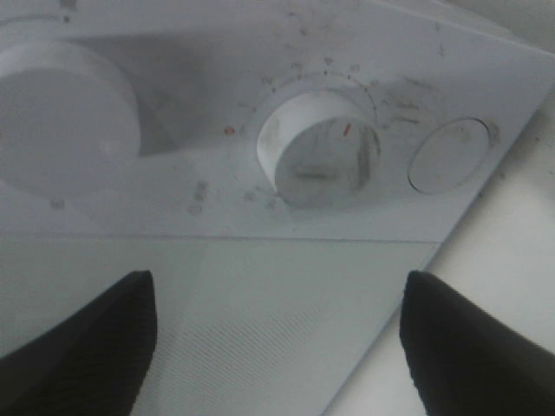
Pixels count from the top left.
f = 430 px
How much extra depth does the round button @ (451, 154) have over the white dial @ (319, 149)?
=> Just about 4 cm.
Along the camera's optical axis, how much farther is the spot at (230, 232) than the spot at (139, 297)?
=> About 5 cm.
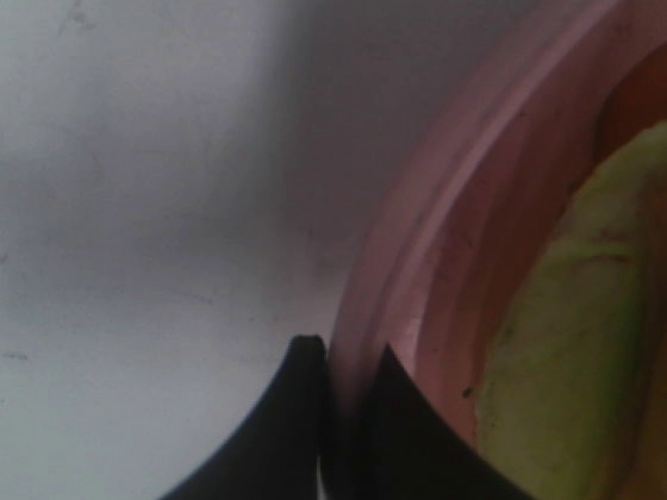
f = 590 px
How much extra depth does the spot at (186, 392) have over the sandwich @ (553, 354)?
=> Just about 4 cm.
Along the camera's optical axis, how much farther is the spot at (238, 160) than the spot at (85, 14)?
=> About 2 cm.
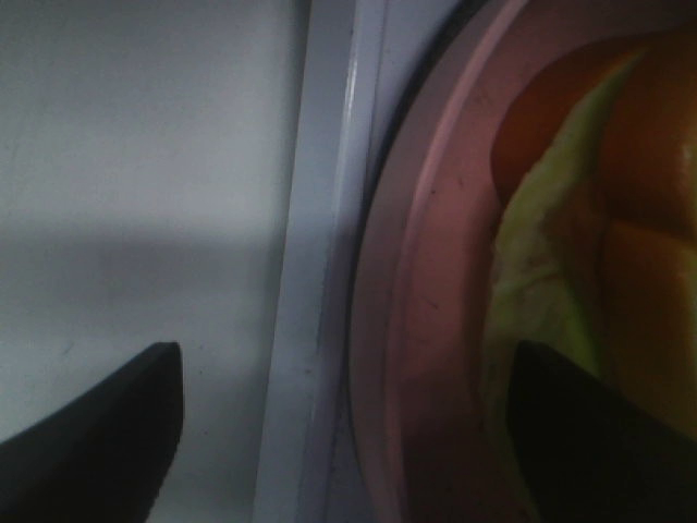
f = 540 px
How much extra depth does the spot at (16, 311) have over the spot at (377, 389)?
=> Just about 4 cm.
